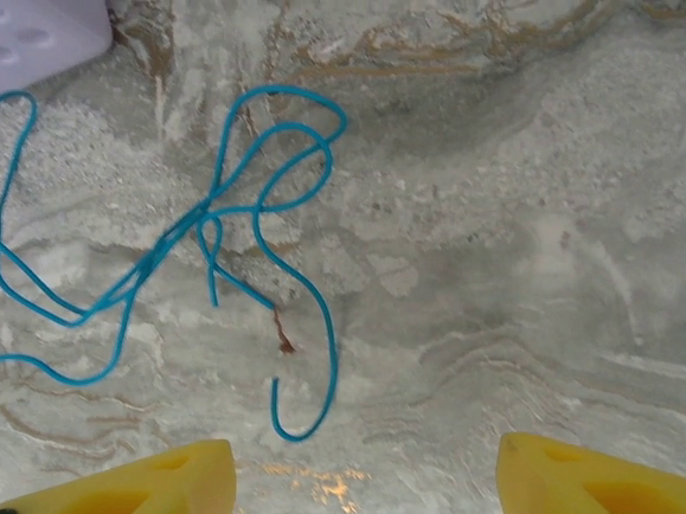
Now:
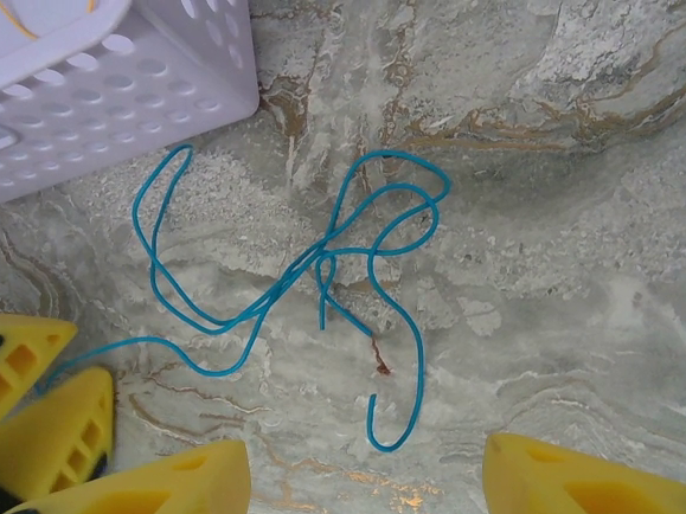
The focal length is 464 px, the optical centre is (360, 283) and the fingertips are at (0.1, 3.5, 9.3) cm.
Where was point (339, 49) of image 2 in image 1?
out of view
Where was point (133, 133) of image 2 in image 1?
out of view
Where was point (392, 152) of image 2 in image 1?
[279, 87]
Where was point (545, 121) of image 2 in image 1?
[453, 37]
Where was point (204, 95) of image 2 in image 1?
[29, 24]
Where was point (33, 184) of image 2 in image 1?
out of view
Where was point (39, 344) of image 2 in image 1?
out of view
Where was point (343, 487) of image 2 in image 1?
[258, 482]
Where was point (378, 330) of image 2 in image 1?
[281, 301]
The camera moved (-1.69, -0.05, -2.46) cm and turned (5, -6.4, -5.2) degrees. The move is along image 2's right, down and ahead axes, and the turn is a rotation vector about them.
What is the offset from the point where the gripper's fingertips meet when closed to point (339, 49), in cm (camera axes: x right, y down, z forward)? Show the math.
Match in image 1: out of view, so can't triangulate
Depth by eye: about 19.6 cm
Right of the camera = (x - centre x) * depth / focal length = (339 - 360) * 19.6 / 464 = -0.9 cm
Down from the camera = (y - centre y) * depth / focal length = (49 - 283) * 19.6 / 464 = -9.9 cm
From the fingertips = (right, down, depth) - fingertips = (-0.9, -9.9, 19.6) - (0.1, 3.5, 9.3) = (-1.0, -13.4, 10.3) cm
Would closing now pinch that exact spot? no
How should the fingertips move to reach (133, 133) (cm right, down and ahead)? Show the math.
Match in image 1: out of view, so can't triangulate
Depth by eye: about 19.7 cm
Right of the camera: about -9.8 cm
Down from the camera: about -6.5 cm
From the fingertips = (right, down, depth) - fingertips = (-9.8, -6.5, 19.7) - (0.1, 3.5, 9.3) = (-9.9, -10.0, 10.4) cm
Would closing now pinch that exact spot? no
